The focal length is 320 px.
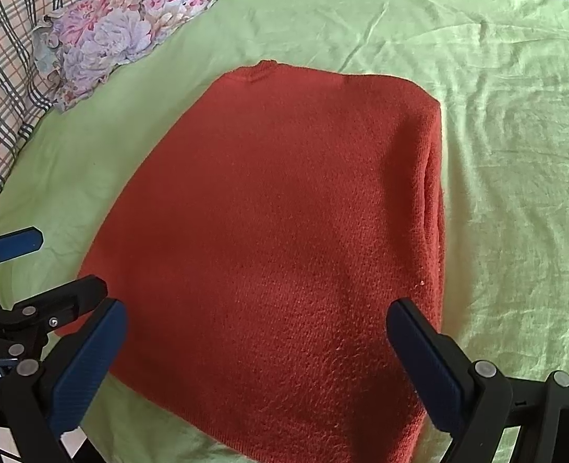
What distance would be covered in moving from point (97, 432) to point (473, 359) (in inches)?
9.23

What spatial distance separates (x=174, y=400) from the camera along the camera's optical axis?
14.3 cm

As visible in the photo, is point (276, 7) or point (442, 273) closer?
point (442, 273)

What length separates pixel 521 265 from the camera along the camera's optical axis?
0.490ft

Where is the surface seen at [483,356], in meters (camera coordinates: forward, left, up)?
(0.130, -0.100, -0.063)

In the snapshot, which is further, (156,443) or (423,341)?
(156,443)

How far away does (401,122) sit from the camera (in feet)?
0.657

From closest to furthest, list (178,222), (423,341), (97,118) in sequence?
(423,341)
(178,222)
(97,118)

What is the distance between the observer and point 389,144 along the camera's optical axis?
19.3 centimetres

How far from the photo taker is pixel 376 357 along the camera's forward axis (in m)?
0.124

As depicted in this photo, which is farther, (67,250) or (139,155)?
(139,155)

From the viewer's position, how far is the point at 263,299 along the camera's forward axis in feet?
0.500

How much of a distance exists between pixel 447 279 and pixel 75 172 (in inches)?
16.03

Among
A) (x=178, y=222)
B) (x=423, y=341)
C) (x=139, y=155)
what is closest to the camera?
(x=423, y=341)

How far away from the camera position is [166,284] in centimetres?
17.2

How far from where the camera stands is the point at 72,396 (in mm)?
62

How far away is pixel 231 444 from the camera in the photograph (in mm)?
123

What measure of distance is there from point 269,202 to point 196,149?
0.285 feet

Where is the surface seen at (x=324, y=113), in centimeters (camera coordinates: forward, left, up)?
(22.4, -3.0, 8.6)

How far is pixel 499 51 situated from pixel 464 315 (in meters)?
0.316

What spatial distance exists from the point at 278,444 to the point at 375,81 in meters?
0.249

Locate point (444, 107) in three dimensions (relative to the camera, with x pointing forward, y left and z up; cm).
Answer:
(25.8, -15.1, 11.2)

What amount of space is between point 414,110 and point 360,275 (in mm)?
130
